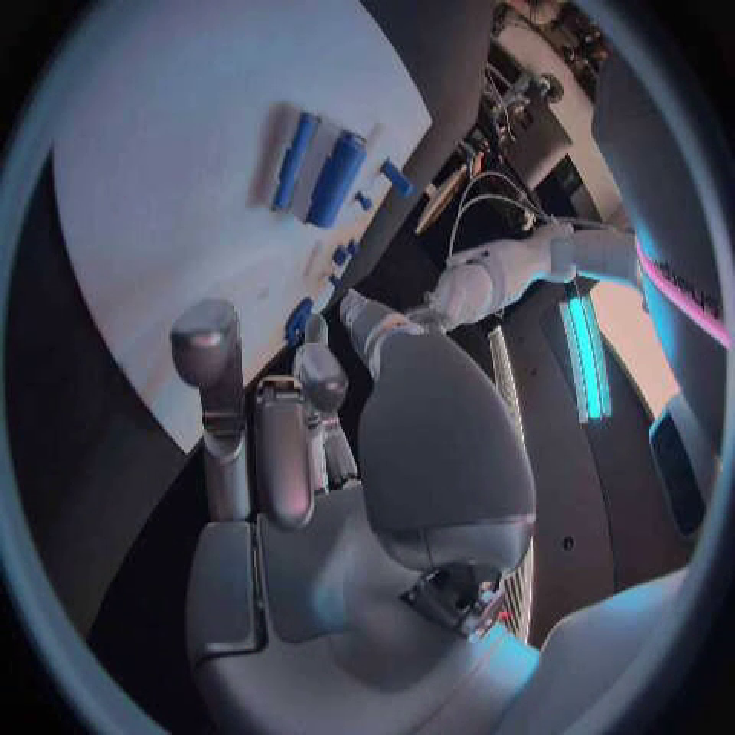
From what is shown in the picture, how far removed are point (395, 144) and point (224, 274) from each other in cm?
22.7

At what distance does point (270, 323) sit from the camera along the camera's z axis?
26.5 centimetres

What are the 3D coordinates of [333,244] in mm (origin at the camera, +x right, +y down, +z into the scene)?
(-42, -141, 272)

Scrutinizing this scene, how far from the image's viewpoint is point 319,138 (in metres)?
0.093

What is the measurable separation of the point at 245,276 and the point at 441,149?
518 mm

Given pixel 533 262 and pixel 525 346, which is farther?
pixel 525 346

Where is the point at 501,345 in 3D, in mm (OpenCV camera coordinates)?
(2044, -262, 2627)

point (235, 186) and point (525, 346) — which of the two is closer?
point (235, 186)

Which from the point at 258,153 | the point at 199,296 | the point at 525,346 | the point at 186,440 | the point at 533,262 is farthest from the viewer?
the point at 525,346

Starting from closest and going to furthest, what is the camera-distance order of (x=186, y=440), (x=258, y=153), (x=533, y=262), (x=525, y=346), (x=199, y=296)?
(x=258, y=153) → (x=199, y=296) → (x=186, y=440) → (x=533, y=262) → (x=525, y=346)

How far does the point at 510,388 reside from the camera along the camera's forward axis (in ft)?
7.024

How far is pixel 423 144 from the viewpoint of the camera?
0.892 feet

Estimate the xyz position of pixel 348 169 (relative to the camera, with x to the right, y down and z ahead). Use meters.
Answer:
(-0.010, -0.109, 0.117)

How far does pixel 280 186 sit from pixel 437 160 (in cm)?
52.7

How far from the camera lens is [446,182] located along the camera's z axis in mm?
1297

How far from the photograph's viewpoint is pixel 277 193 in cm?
10.6

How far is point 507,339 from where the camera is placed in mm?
2610

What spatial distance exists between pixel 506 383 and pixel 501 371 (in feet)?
0.673

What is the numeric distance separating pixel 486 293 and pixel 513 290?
0.264ft

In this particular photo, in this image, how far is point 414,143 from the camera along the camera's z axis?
0.756ft

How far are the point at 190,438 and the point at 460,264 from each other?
19.51 inches

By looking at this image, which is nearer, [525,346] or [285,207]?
[285,207]

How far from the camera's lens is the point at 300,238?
190 millimetres
